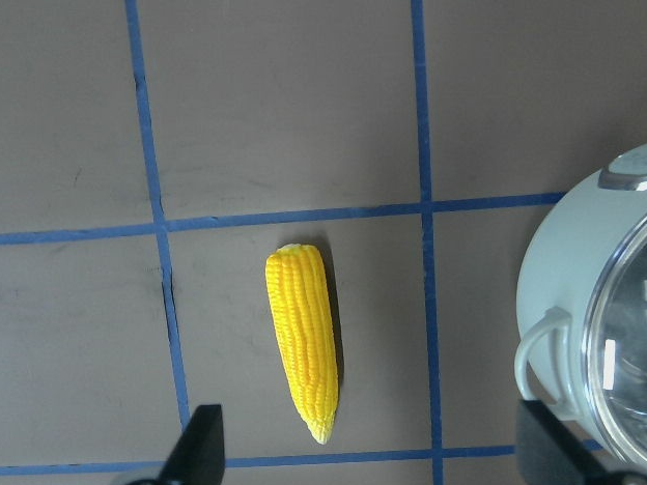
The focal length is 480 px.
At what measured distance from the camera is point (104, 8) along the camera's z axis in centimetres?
41.0

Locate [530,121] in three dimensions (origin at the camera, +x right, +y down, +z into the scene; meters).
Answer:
(0.177, -0.104, 0.408)

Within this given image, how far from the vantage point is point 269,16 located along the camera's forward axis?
40.5 cm

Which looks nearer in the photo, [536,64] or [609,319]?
[609,319]

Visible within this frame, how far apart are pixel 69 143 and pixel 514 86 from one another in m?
0.392

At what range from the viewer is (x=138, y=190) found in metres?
0.434

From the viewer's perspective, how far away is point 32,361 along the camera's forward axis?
46.6 centimetres

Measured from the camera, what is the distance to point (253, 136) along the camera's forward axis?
422 millimetres

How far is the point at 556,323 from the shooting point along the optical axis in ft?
1.044

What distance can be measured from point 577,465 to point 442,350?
0.342 metres

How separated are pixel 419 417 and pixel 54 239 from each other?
0.379 metres

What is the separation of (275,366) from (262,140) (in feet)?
0.690

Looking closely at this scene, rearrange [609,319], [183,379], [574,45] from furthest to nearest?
[183,379] > [574,45] > [609,319]

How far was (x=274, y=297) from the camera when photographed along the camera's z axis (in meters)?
0.402

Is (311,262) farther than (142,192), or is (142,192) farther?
(142,192)

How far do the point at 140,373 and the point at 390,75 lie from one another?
36.0 cm

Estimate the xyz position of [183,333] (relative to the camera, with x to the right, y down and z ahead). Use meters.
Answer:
(-0.132, 0.086, 0.454)

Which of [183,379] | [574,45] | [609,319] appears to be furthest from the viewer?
[183,379]

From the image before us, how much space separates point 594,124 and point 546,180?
0.198 feet

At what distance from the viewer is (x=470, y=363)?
445mm

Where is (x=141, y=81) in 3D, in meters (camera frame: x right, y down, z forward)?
(-0.158, -0.140, 0.418)

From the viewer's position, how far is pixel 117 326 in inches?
17.96

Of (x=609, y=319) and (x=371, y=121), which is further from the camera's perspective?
(x=371, y=121)
